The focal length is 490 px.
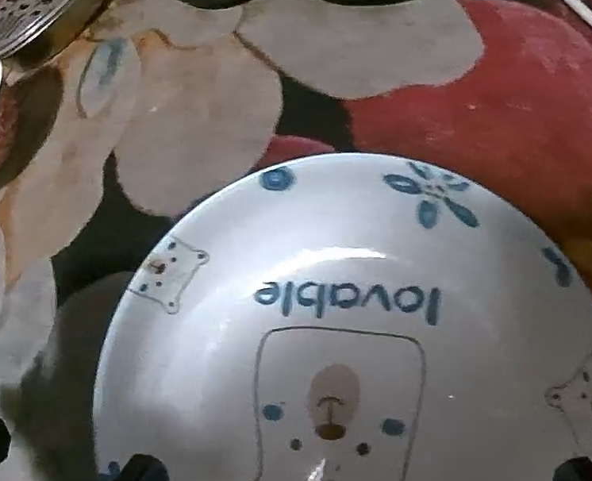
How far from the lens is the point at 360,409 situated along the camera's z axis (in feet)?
0.534

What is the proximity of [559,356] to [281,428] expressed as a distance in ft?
0.336

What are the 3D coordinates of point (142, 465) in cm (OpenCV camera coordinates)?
(-3.6, 4.9, 9.8)

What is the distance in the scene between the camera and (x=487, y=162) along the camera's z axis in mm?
210

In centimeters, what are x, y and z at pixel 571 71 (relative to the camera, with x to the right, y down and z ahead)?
(13.6, -9.4, 21.3)

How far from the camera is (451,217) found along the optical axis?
155 mm

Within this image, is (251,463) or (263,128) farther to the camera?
(263,128)

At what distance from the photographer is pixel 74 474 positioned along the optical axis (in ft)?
0.746

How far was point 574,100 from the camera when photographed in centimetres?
20.7

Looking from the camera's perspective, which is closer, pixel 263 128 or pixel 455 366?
pixel 455 366

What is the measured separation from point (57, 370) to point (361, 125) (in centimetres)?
21.2

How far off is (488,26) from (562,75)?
49 mm

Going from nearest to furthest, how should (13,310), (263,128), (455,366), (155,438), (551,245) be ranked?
1. (551,245)
2. (455,366)
3. (155,438)
4. (263,128)
5. (13,310)

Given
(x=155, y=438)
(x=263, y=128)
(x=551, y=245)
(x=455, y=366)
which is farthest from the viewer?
(x=263, y=128)

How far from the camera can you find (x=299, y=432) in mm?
168

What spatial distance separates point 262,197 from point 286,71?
119mm

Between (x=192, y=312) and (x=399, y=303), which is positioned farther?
(x=192, y=312)

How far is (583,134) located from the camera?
200mm

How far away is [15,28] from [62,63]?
0.205 feet

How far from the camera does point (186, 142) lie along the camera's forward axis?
0.881 ft

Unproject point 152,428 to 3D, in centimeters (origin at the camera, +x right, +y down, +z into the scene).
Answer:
(-5.9, 7.2, 17.7)

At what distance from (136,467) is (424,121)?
195mm

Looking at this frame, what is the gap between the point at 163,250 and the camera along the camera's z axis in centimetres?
18.0
